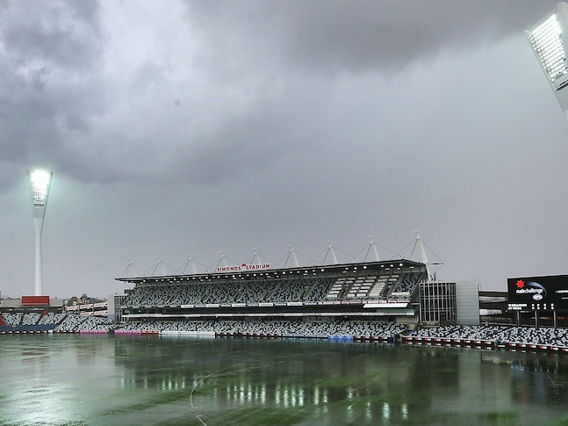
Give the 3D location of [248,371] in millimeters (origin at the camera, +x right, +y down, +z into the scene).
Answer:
(-3212, 14645, 46799)

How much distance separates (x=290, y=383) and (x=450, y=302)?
45.8 metres

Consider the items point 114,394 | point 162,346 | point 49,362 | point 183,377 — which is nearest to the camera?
point 114,394

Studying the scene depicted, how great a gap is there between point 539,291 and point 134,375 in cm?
4734

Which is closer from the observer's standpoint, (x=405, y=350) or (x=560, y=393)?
(x=560, y=393)

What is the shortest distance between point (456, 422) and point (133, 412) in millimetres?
18777

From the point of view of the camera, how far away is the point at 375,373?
1690 inches

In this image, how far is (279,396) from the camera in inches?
1340

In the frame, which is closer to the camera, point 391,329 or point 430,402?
point 430,402

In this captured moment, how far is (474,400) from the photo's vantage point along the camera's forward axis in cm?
3110

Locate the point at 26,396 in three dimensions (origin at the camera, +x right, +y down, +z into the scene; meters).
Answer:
(-18.45, 13.21, 37.31)

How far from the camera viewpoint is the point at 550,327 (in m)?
65.0

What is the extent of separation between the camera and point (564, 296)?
58388 millimetres

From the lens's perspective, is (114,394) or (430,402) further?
(114,394)

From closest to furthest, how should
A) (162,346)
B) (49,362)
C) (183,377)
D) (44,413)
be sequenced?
(44,413) < (183,377) < (49,362) < (162,346)

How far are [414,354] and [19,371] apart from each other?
1634 inches

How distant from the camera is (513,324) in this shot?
239 feet

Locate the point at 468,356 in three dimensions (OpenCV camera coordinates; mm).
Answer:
(20284, 15757, 54172)

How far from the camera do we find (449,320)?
76.4m

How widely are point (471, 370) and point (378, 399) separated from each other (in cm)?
1564

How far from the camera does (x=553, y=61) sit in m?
61.4

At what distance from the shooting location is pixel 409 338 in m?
71.3

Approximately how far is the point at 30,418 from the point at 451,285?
62.8 metres
